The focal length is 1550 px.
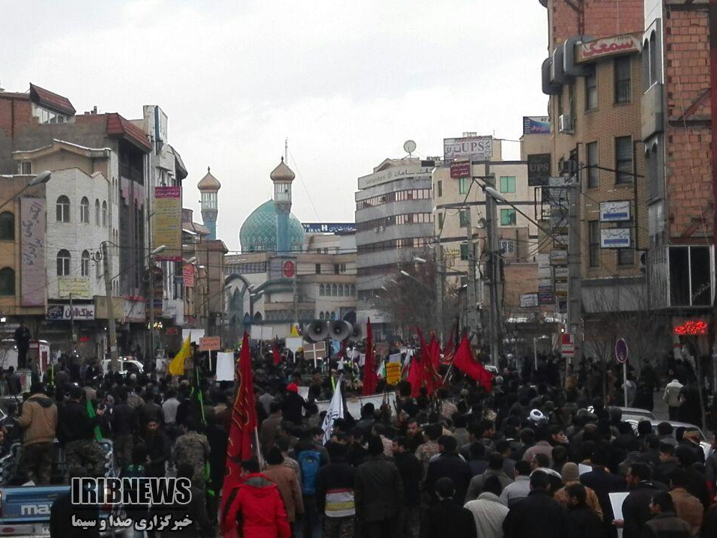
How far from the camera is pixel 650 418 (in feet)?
71.3

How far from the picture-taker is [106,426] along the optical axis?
23.3 m

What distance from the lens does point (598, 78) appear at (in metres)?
55.2

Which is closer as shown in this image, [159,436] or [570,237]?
[159,436]

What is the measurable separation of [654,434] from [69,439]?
7.67 meters

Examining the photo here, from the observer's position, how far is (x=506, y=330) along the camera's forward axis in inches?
2398

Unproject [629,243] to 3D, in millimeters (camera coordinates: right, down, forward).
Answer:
(8848, -819, 50628)

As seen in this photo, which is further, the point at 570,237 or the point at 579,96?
the point at 579,96

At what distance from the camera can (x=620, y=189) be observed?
54.0 metres

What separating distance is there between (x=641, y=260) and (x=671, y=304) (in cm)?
742

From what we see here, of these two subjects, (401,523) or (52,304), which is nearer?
(401,523)

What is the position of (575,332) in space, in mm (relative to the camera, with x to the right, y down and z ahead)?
(5284, 1545, 37846)

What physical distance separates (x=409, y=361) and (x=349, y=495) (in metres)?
22.0

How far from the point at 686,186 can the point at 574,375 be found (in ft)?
41.2

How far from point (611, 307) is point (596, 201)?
6.18 m

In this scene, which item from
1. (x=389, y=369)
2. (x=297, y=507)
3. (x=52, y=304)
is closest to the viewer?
(x=297, y=507)

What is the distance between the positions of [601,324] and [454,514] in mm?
35259

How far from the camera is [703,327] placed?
142 feet

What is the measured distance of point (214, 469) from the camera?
1785cm

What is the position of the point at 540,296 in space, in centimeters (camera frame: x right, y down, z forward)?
(788, 118, 6715)

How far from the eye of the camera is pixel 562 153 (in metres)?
60.5

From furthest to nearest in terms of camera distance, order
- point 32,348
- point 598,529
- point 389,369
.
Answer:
1. point 32,348
2. point 389,369
3. point 598,529

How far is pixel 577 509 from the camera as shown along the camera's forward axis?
36.7 feet
